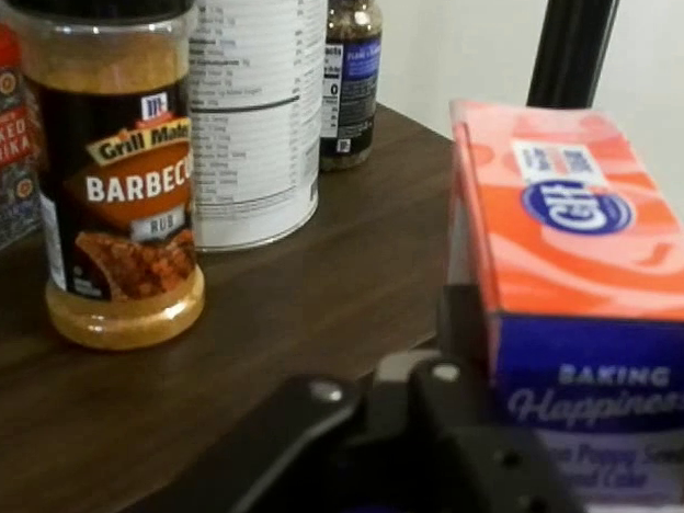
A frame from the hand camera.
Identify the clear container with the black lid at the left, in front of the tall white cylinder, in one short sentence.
It is a jar of McCormick Grill Mates barbecue rub.
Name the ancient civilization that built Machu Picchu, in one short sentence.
The Inca built Machu Picchu.
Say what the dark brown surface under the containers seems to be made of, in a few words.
Wood or wood-look laminate
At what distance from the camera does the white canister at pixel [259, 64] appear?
approximately 30.2 cm
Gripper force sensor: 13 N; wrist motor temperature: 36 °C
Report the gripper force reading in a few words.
13 N
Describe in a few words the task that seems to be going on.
Grasping or moving a packaged food item
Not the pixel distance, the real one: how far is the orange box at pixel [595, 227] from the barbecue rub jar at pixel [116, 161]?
approximately 16.1 cm
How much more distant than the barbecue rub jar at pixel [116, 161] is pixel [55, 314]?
approximately 3.9 cm
